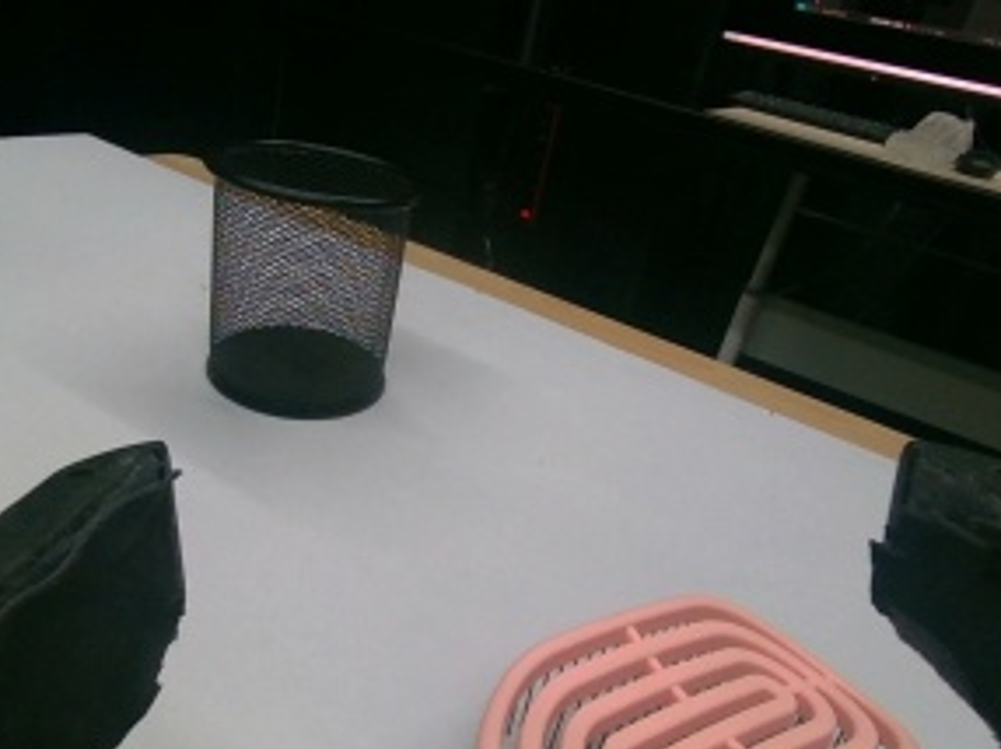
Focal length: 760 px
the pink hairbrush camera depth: 7 inches
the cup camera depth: 11 inches
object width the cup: 3 inches
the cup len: 5 inches
